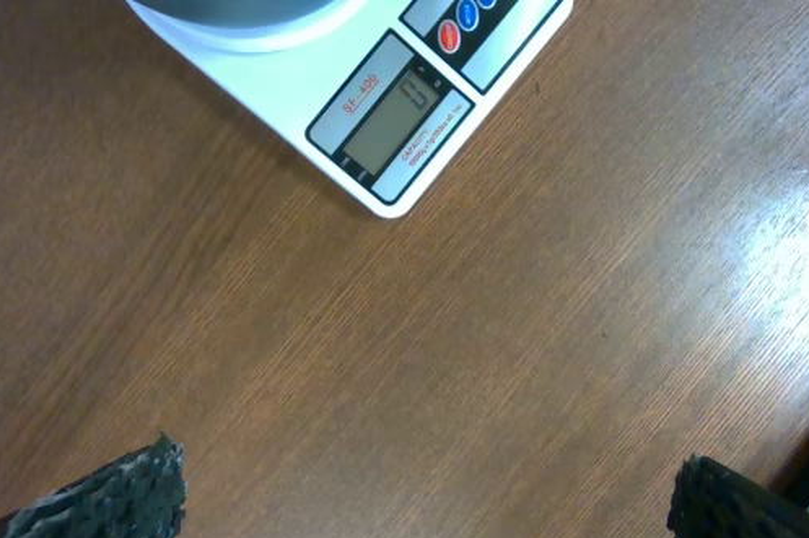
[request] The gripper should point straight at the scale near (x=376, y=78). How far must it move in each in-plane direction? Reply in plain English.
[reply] To aim the arm at the scale near (x=376, y=78), jog it 2.9 cm left and 5.3 cm up.
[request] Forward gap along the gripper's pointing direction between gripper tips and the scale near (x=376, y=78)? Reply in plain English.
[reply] To be level with the scale near (x=376, y=78), the gripper must still advance 20.7 cm.
